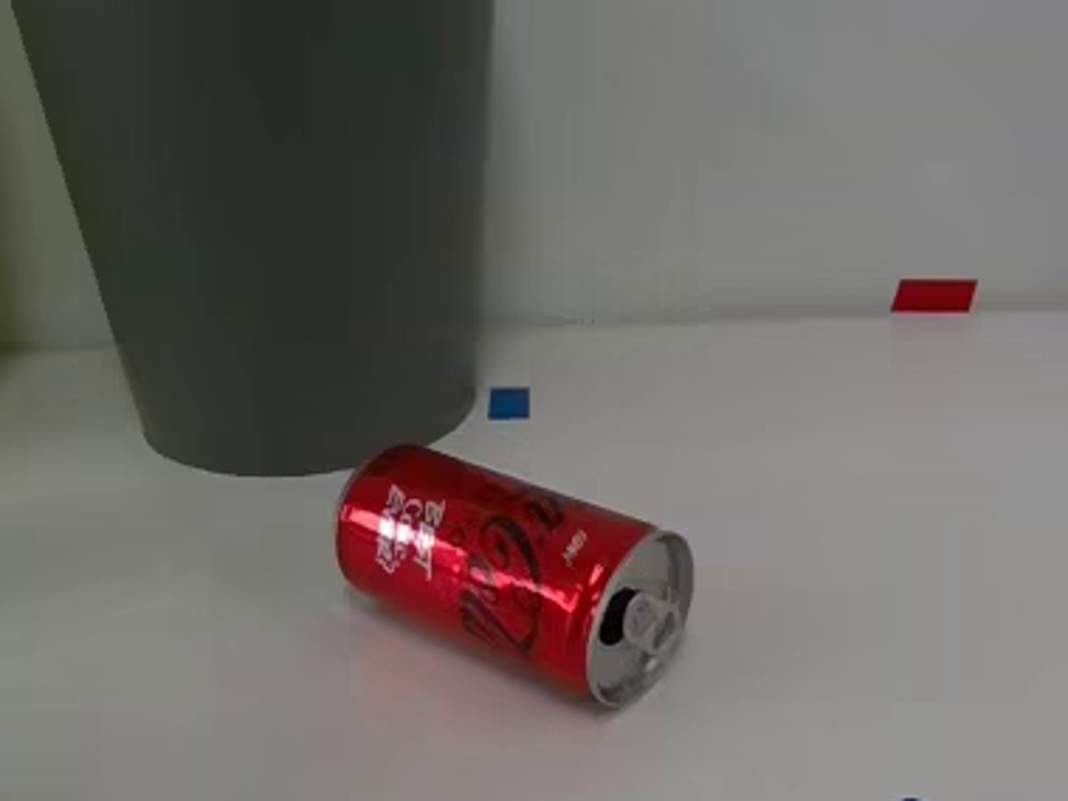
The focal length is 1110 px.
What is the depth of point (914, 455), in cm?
46.0
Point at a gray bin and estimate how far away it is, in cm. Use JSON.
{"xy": [260, 145], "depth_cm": 39.1}
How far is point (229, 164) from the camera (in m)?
0.394
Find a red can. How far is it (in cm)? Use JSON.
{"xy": [511, 571], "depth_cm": 31.3}
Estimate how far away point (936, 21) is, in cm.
54.1
